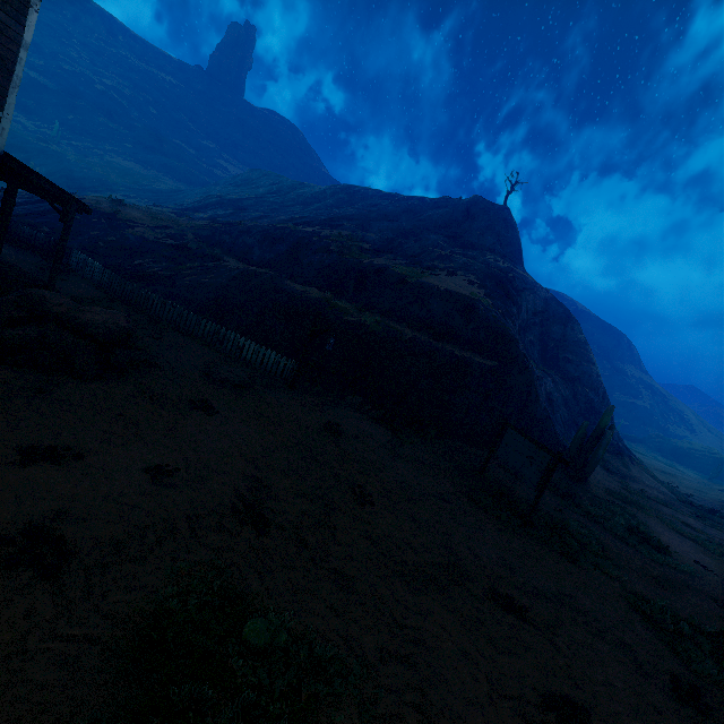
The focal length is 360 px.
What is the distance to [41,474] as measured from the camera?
504 cm

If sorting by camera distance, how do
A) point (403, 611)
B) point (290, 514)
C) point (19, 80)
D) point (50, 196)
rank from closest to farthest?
point (403, 611), point (290, 514), point (19, 80), point (50, 196)

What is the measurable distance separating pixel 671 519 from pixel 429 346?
1433 cm

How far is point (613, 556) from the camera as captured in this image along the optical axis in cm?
1057

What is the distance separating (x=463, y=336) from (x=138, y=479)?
1666cm

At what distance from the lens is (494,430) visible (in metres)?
17.1

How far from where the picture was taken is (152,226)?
27.4 m

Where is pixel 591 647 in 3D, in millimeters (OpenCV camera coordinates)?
(3911, 4876, 6180)

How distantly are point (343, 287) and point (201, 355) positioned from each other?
37.0 ft

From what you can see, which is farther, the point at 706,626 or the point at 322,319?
the point at 322,319

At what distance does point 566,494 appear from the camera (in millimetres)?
14211

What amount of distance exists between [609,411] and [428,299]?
1051 centimetres

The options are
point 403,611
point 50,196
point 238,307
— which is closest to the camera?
point 403,611

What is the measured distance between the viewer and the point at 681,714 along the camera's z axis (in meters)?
5.46

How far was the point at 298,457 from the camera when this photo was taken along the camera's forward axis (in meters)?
8.66

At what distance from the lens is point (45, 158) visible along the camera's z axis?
59438mm

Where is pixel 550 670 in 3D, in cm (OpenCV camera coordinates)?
(276, 451, 530)

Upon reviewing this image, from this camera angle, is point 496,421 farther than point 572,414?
No

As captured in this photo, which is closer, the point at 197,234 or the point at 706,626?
the point at 706,626

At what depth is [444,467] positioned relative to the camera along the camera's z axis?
1230 centimetres

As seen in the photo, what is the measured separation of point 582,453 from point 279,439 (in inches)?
624

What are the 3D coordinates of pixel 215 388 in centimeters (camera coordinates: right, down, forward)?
(-446, 81, 1102)

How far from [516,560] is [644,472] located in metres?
28.8
